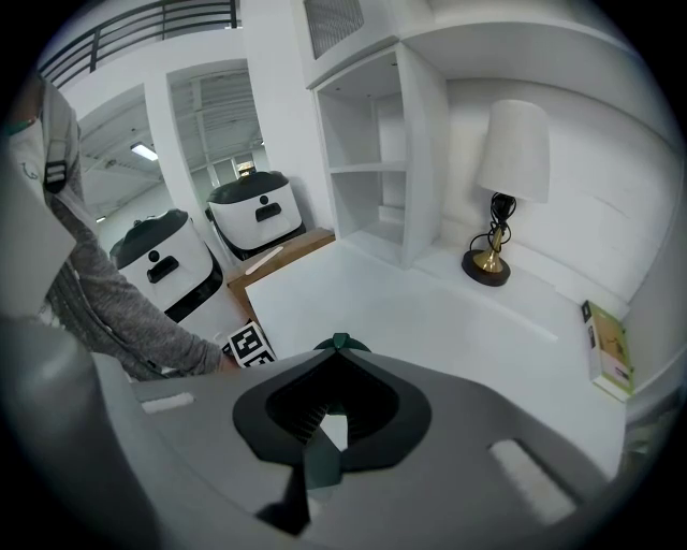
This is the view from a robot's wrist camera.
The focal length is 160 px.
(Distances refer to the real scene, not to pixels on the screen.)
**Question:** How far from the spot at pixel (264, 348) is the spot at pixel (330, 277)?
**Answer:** Roughly 0.239 m.

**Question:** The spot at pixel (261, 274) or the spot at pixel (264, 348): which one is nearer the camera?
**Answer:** It looks like the spot at pixel (264, 348) is nearer.

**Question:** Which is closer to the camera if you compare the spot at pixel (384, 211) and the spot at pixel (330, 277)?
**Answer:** The spot at pixel (330, 277), it seems.

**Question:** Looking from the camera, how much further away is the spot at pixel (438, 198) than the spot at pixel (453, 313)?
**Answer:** The spot at pixel (438, 198) is farther by 0.098 m.

